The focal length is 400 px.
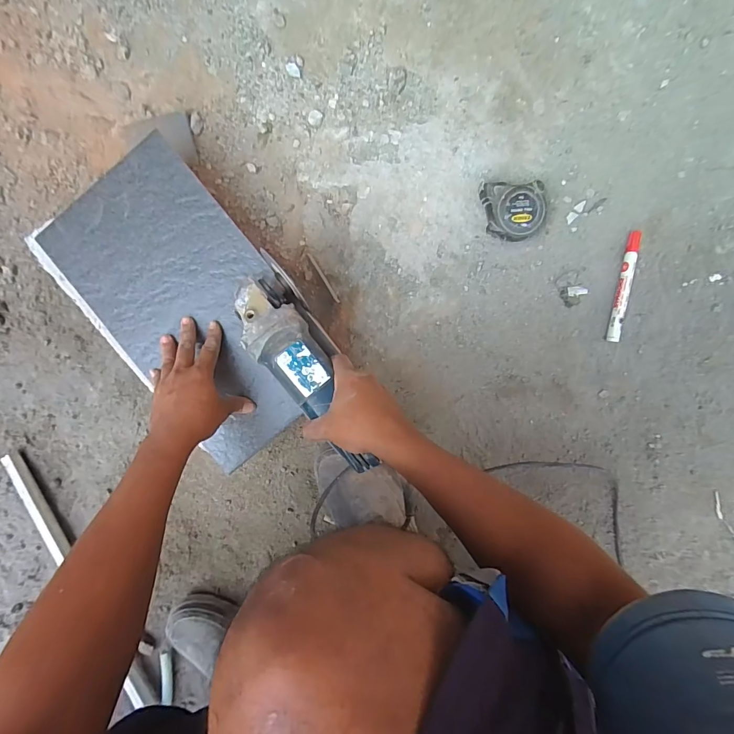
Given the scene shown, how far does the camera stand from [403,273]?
570 mm

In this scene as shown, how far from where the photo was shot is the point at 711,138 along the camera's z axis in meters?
0.517

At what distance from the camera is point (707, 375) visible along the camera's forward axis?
553 mm

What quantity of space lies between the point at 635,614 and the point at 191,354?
0.483 m

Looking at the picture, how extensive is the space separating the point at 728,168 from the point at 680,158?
58mm

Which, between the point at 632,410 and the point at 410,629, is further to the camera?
the point at 632,410

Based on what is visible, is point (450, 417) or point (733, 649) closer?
point (733, 649)

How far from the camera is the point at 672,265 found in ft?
1.770

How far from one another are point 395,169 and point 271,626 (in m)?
0.532

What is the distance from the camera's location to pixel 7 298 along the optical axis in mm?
643

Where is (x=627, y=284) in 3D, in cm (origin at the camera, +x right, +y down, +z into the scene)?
(35.3, -11.2, 53.8)

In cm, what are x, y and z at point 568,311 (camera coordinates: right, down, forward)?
(28.5, -7.9, 56.5)

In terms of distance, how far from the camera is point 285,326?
0.441m

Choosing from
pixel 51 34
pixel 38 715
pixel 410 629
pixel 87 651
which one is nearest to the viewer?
pixel 410 629

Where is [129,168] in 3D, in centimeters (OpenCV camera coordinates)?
(-30.6, -25.6, 51.4)

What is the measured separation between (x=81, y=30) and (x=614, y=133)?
78.5cm

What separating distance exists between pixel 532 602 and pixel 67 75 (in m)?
0.905

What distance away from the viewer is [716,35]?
1.660 feet

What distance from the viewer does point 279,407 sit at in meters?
0.519

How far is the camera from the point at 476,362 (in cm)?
57.6

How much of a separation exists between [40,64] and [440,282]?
2.278ft

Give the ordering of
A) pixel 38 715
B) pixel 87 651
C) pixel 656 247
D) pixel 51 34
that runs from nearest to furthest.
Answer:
pixel 38 715
pixel 87 651
pixel 656 247
pixel 51 34

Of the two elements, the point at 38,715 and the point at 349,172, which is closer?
the point at 38,715
